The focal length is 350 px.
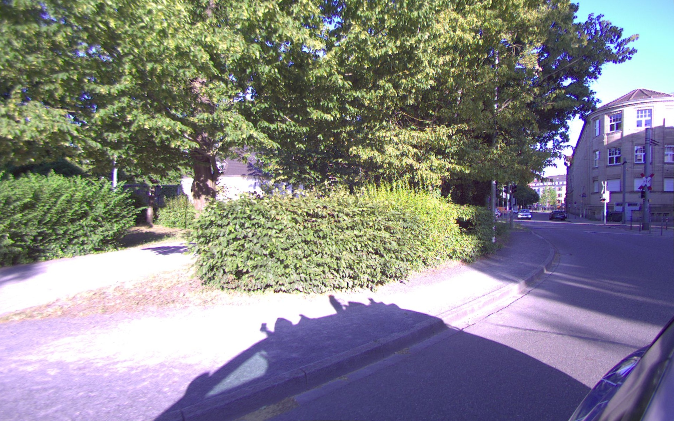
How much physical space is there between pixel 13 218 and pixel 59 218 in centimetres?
105

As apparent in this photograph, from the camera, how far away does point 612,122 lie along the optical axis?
49343 mm

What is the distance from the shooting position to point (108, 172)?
5515 mm

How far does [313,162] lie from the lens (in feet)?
58.8

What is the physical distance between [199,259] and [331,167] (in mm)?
13479

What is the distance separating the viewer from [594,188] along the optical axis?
173 ft

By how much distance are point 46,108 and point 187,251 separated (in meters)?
2.38

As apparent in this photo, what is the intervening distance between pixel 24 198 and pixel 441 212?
9.52m

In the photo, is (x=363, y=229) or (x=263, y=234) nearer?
(x=263, y=234)

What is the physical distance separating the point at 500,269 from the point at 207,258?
6.45 metres

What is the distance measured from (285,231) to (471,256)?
20.2 feet

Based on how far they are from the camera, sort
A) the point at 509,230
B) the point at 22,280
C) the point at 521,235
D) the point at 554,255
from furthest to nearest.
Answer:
the point at 509,230, the point at 521,235, the point at 554,255, the point at 22,280

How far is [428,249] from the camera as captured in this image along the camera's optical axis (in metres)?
7.54

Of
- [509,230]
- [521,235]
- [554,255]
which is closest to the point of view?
[554,255]

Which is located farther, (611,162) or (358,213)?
(611,162)

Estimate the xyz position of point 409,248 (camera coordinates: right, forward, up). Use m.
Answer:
(1.31, 5.91, -0.68)

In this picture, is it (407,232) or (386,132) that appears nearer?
(407,232)

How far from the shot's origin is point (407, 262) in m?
7.56

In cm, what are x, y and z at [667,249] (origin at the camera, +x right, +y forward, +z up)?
(1192, 1240, -148)

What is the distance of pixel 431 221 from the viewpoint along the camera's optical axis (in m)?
7.41

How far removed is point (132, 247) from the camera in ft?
36.4

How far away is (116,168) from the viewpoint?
552 centimetres

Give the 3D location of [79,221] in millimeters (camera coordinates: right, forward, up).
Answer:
(-6753, 9284, -384)
